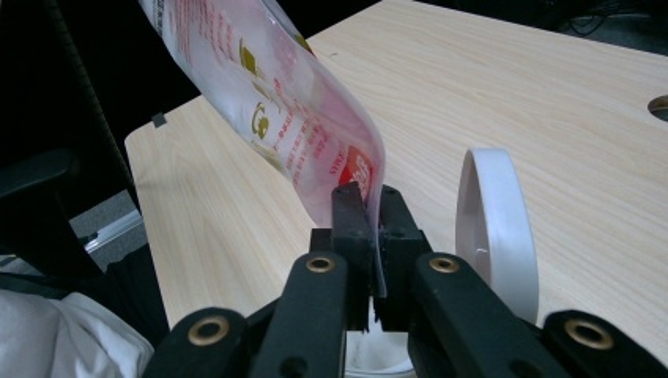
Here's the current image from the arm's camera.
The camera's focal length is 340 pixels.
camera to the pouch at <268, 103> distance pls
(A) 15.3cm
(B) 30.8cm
A
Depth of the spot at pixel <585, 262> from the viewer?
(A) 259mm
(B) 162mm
A
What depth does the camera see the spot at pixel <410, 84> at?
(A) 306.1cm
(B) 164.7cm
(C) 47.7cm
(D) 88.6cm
C
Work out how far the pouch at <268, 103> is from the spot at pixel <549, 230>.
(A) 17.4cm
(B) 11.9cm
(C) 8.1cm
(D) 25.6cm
D
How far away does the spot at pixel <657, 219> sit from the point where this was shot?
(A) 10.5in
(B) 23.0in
A
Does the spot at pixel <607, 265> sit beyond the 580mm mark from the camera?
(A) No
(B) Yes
A
